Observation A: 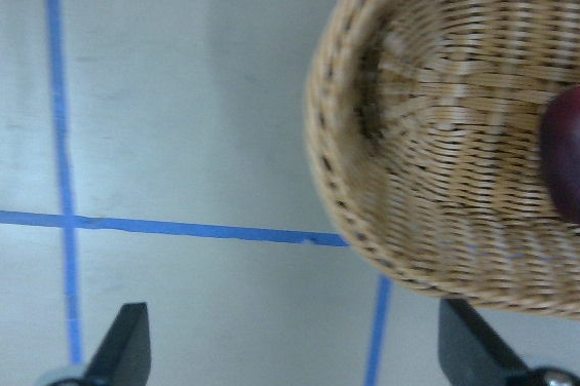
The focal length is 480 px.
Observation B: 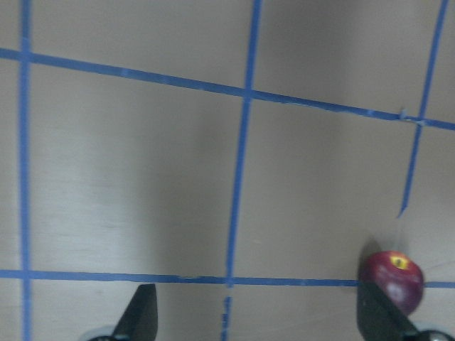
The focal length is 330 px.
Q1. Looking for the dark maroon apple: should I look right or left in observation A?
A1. right

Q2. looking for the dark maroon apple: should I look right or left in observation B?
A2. right

